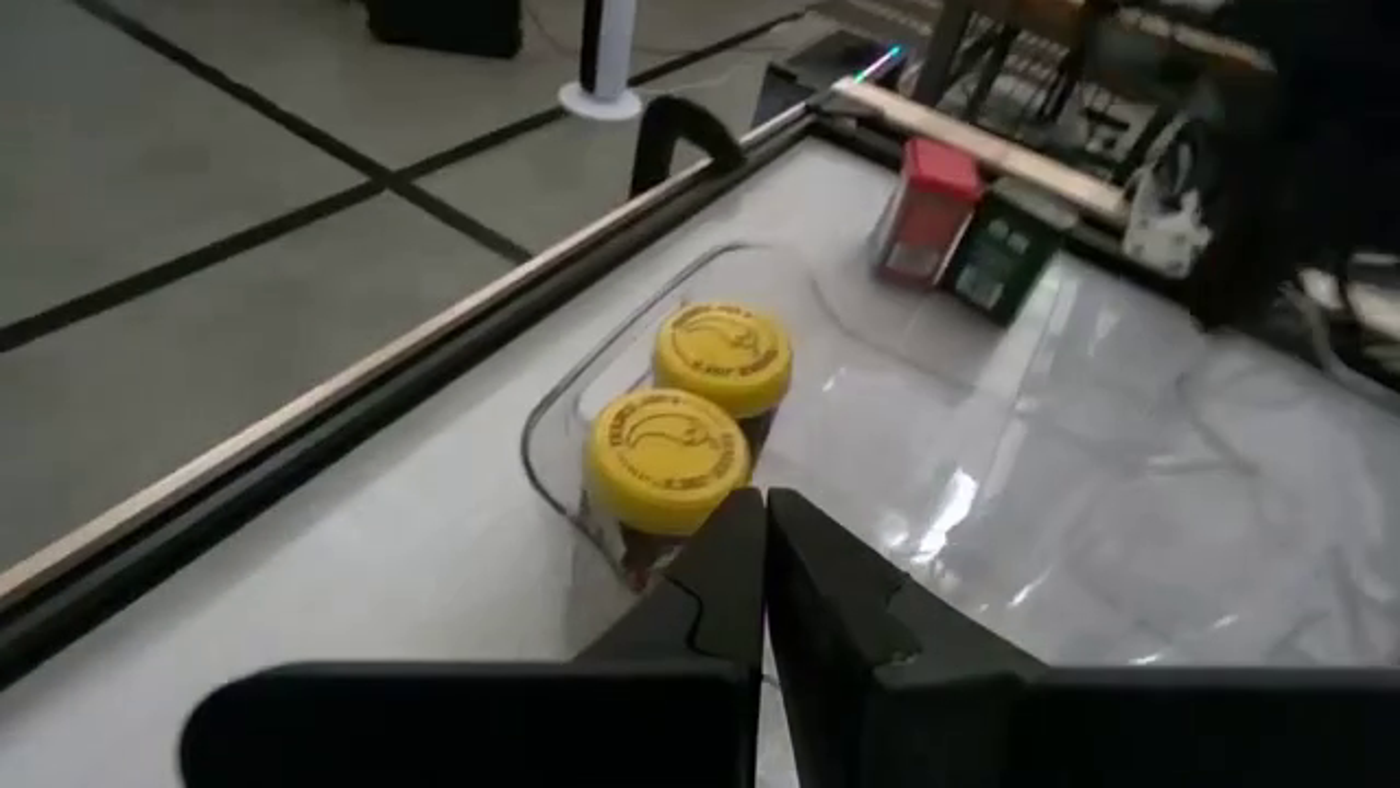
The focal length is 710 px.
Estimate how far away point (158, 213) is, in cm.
169.9
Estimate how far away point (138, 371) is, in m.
1.355
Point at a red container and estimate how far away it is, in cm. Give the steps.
Position in the image: (935, 198)
Edges: (906, 282), (950, 147)
Span in the image = √((950 - 906)² + (282 - 147)²) = 142 px
True span ≈ 9.2 cm
Distance from the camera = focal length · true span / span in the image = 710 · 9.2 / 142 = 46.0 cm
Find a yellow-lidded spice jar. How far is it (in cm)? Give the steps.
Position in the image: (722, 357)
Edges: (670, 318), (781, 399)
Span in the image = √((781 - 670)² + (399 - 318)²) = 137 px
True span ≈ 4.8 cm
Distance from the camera = focal length · true span / span in the image = 710 · 4.8 / 137 = 24.9 cm
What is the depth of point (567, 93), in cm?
251.6
